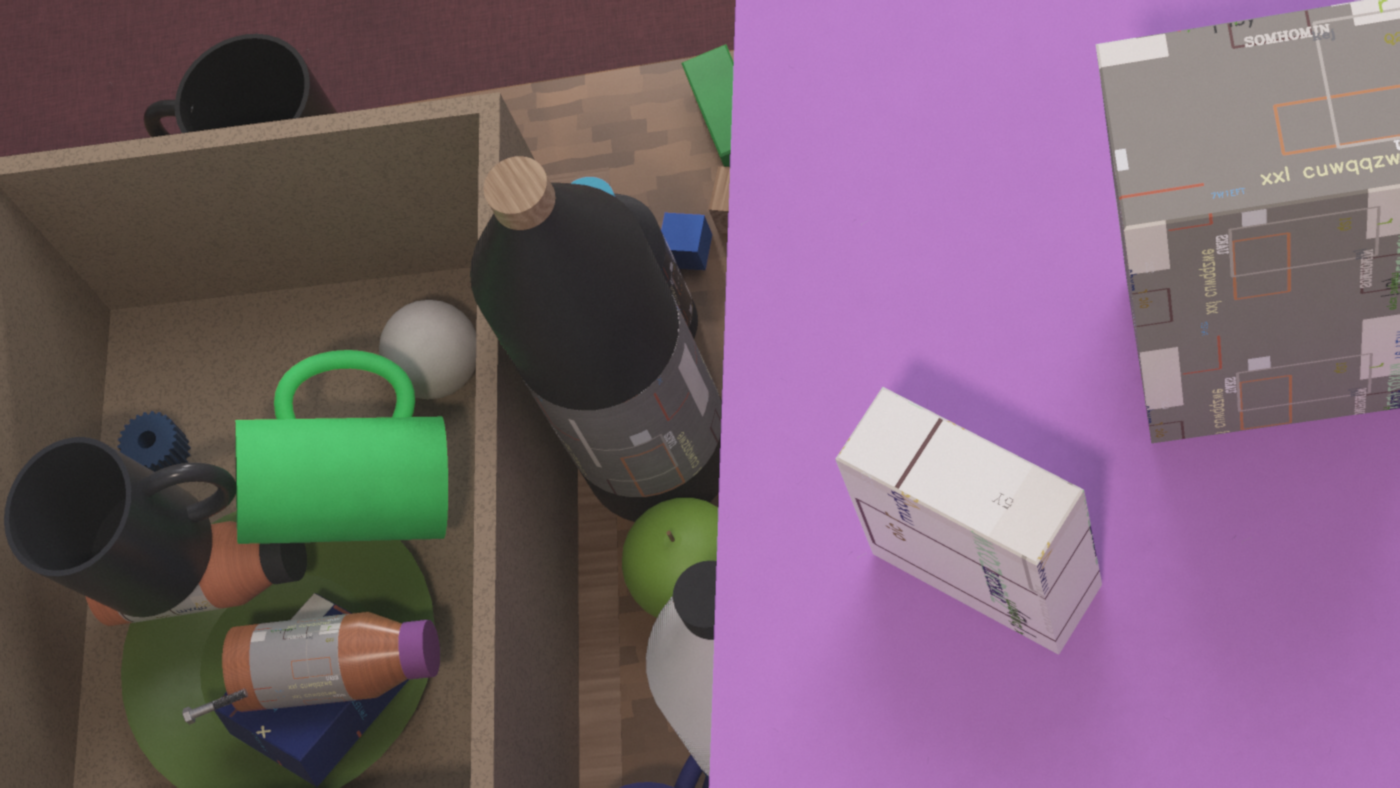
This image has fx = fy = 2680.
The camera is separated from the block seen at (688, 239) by 1.53 m.
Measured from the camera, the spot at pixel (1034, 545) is 0.79 m away.
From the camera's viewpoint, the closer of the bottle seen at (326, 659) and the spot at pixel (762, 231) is the spot at pixel (762, 231).
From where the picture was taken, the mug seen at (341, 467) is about 1.40 m away.
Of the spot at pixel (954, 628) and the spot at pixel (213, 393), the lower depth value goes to the spot at pixel (954, 628).
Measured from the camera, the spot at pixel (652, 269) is 1.30 m away.
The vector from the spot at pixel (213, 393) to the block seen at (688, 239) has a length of 0.30 m.
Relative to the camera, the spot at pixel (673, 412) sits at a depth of 1.39 m.
